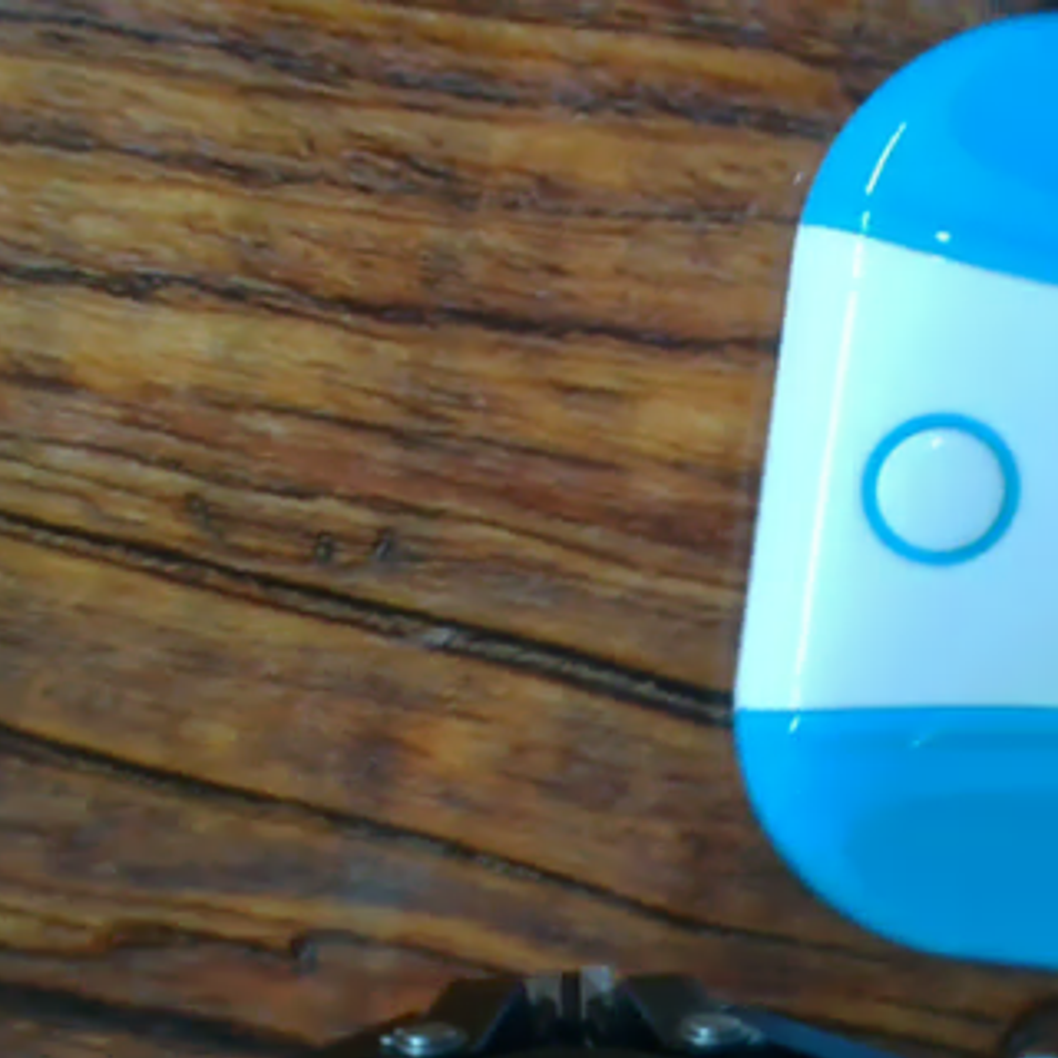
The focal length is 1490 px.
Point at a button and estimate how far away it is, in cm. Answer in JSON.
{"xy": [943, 481], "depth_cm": 25.9}
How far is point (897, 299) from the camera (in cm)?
26.0
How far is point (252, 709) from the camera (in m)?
0.30
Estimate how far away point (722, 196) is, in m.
0.28
